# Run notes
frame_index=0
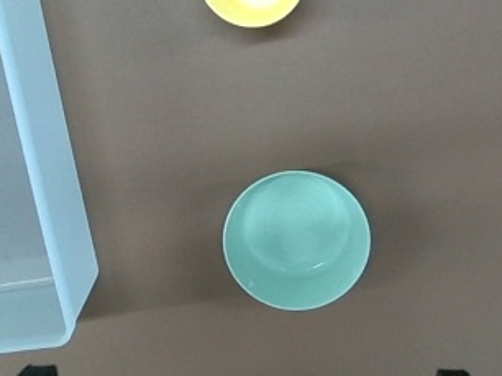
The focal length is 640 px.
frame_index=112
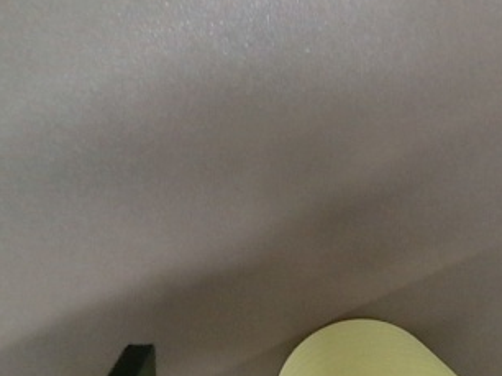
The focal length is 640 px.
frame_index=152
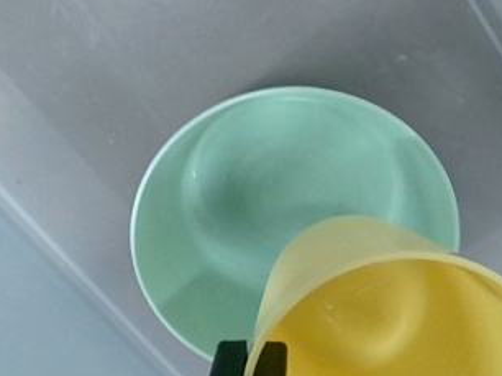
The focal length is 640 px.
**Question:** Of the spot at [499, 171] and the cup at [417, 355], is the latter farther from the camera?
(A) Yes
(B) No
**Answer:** (B)

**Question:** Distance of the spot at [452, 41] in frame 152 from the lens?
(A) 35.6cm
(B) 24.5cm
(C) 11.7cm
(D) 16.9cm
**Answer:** (B)

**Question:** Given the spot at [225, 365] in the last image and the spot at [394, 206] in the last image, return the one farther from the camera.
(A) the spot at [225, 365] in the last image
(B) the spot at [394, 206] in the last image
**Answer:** (B)

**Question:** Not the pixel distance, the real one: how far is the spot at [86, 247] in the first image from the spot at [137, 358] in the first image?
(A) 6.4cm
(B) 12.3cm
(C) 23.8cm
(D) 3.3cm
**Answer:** (B)

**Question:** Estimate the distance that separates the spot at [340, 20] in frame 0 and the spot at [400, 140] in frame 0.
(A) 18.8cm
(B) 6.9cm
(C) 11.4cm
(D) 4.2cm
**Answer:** (C)

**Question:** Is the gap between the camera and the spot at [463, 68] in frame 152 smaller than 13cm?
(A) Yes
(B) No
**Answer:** (B)

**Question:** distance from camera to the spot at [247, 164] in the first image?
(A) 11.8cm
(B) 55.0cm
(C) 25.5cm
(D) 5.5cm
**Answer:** (B)

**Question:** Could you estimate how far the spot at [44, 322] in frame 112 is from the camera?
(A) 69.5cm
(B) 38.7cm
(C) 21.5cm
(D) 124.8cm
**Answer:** (C)

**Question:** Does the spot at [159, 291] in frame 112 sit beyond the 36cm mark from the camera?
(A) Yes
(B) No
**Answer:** (B)

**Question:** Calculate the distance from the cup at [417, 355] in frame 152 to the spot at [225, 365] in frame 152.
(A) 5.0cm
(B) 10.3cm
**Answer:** (B)

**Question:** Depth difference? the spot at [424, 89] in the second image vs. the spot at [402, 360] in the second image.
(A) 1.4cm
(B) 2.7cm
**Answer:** (B)

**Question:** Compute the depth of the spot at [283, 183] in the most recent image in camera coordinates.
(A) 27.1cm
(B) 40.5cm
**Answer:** (A)

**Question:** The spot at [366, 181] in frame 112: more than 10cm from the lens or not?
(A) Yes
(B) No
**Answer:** (A)

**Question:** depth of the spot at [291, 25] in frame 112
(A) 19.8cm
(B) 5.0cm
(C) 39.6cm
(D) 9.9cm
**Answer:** (A)

